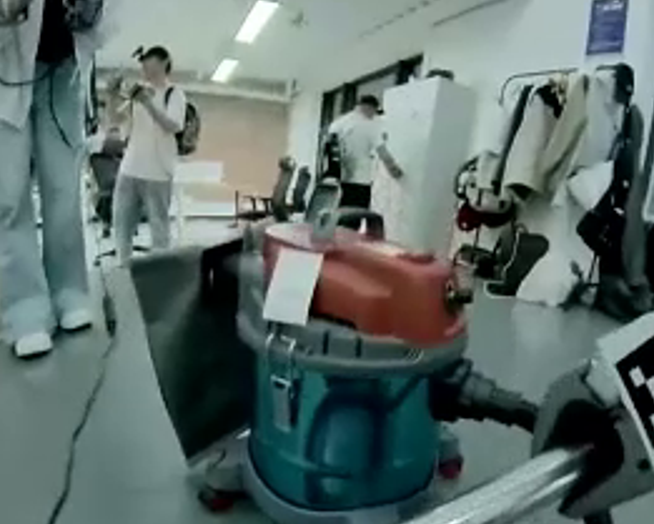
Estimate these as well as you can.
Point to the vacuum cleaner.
x=344, y=407
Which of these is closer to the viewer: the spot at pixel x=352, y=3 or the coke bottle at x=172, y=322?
I'd need a view that shows the coke bottle, and this one doesn't.
